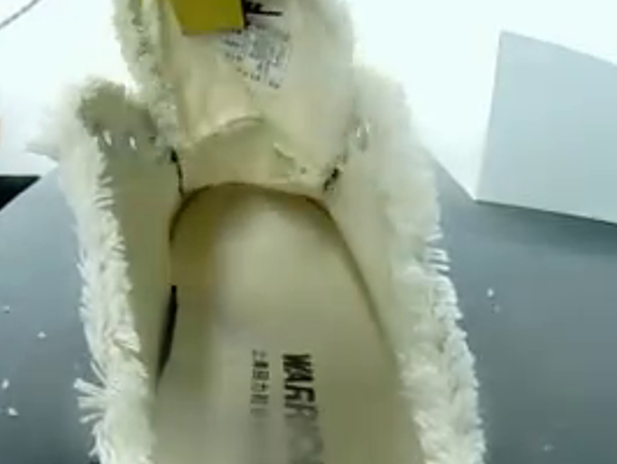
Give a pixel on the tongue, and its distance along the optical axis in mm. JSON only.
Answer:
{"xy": [237, 93], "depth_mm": 167}

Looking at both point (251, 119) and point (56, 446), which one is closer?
point (56, 446)

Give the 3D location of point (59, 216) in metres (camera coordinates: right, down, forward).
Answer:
(-0.171, -0.018, 0.312)

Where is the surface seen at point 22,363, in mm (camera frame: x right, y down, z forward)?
(-112, 46, 164)

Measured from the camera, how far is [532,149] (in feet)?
1.202

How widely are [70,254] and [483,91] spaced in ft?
1.056

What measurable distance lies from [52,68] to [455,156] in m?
1.387

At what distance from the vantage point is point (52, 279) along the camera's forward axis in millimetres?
227

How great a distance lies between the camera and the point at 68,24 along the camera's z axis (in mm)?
1296

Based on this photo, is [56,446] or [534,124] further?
[534,124]

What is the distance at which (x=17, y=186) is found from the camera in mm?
1189

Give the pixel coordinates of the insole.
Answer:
[284,416]

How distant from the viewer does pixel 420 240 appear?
10.1 cm

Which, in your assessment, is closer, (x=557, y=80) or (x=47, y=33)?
(x=557, y=80)

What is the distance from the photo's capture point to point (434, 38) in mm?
1419

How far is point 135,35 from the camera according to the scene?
0.147 meters

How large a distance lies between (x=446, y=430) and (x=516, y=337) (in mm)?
139

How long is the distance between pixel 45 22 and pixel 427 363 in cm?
161.7

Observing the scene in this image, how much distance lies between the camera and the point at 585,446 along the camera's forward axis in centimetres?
14.0
